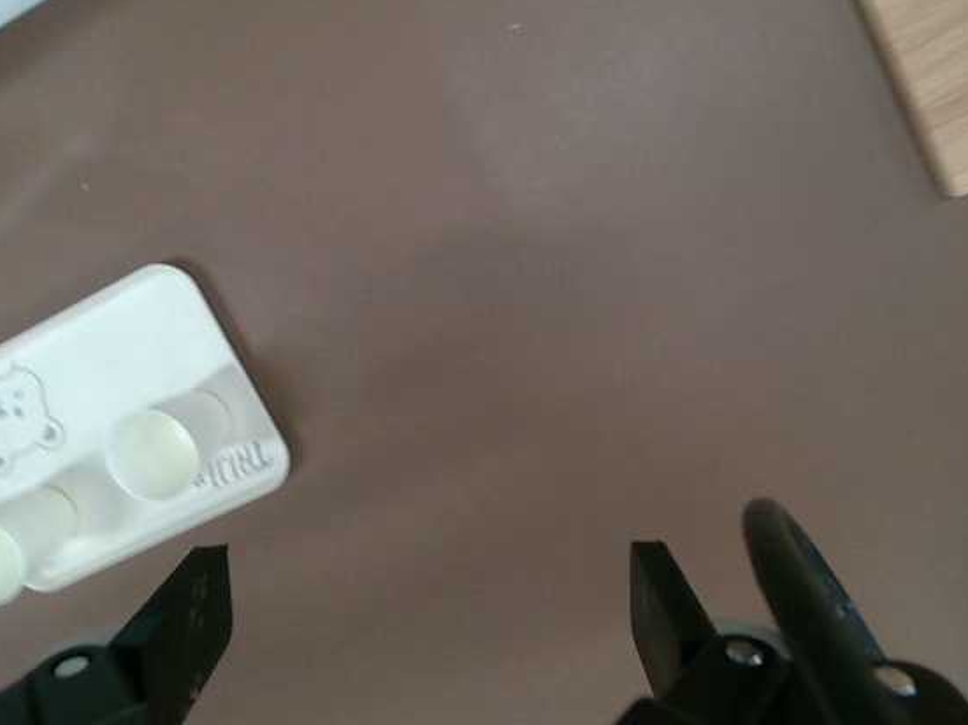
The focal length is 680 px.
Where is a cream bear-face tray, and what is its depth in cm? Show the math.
Location: (20, 422)
Edge pixels: (42, 324), (160, 542)
Span in the image = √((160 - 42)² + (542 - 324)²) = 248 px
True span ≈ 22.2 cm
Distance = focal length · true span / span in the image = 680 · 22.2 / 248 = 60.9 cm
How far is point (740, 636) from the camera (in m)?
0.110
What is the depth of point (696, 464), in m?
0.571
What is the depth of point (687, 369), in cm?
55.7
